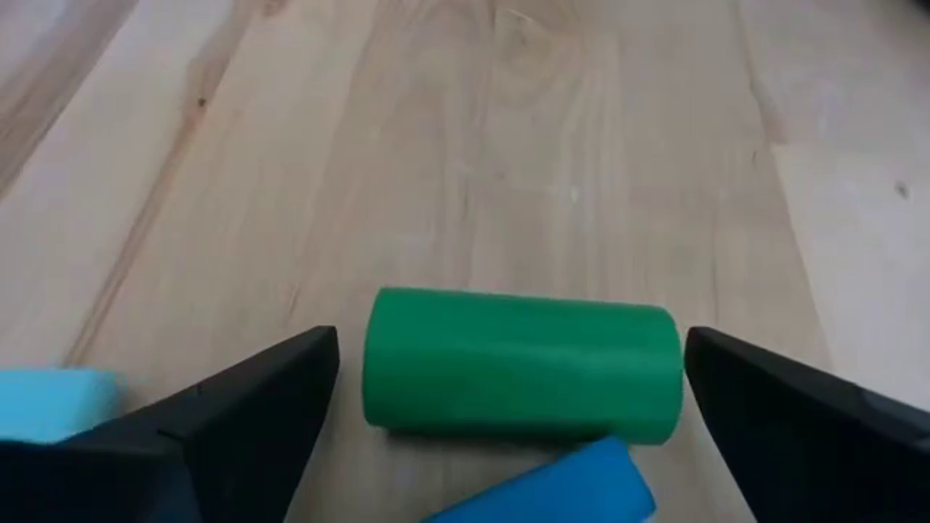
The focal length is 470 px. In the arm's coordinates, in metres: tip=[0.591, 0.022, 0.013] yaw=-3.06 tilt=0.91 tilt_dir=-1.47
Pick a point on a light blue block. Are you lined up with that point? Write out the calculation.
Light blue block: pixel (55, 400)
Where the gripper would land if it went straight down: (514, 344)
Offset right in the picture ~ -0.095 m
Offset up in the picture ~ -0.015 m
Picture right, in the arm's axes = (cos(yaw), sin(yaw)) = (cos(-3.06), sin(-3.06)) = (-0.997, -0.082)
Picture up, in the arm's axes = (-sin(yaw), cos(yaw)) = (0.082, -0.997)
Move = offset right * picture right + offset up * picture up = -0.095 * (-0.997, -0.082) + (-0.015) * (0.082, -0.997) = (0.093, 0.023) m
Target = tip + move = (0.591, 0.022) + (0.093, 0.023) = (0.684, 0.045) m
Distance to move = sqrt(0.093**2 + 0.023**2) = 0.096 m
Lined up (within 0.02 m)? 0.096 >= 0.02, so no
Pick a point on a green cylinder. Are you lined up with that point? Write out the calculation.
Green cylinder: pixel (491, 365)
Where the gripper would land if it went straight down: (514, 344)
Offset right in the picture ~ -0.006 m
Offset up in the picture ~ -0.011 m
Picture right, in the arm's axes = (cos(yaw), sin(yaw)) = (cos(-3.06), sin(-3.06)) = (-0.997, -0.082)
Picture up, in the arm's axes = (-sin(yaw), cos(yaw)) = (0.082, -0.997)
Move = offset right * picture right + offset up * picture up = -0.006 * (-0.997, -0.082) + (-0.011) * (0.082, -0.997) = (0.005, 0.011) m
Target = tip + move = (0.591, 0.022) + (0.005, 0.011) = (0.596, 0.033) m
Distance to move = sqrt(0.005**2 + 0.011**2) = 0.012 m
Lined up (within 0.02 m)? 0.012 < 0.02, so yes
